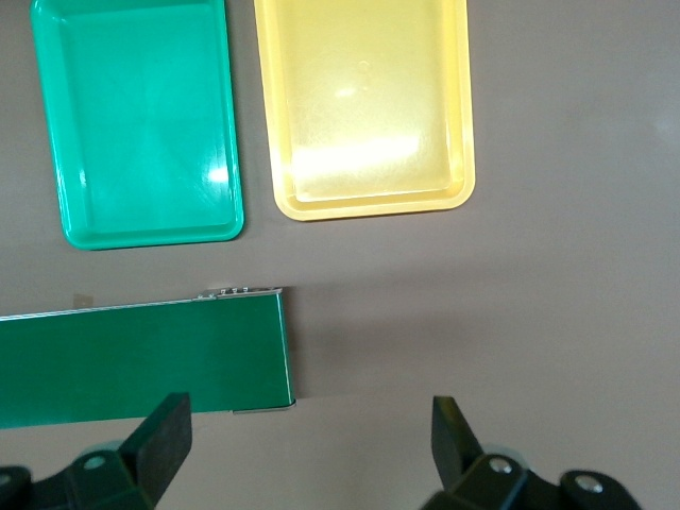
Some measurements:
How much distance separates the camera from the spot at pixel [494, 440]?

It's 60.4 cm away.

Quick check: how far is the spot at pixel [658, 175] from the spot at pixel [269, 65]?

Estimated: 54.2 cm.

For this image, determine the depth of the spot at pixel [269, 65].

The depth is 52.8 cm.

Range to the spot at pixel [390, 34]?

Roughly 54.2 cm from the viewpoint.

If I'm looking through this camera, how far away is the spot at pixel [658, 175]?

That's 55.4 cm.

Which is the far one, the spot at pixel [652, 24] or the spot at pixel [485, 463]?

The spot at pixel [652, 24], it's more distant.

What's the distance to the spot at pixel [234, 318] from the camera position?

52.4 cm.

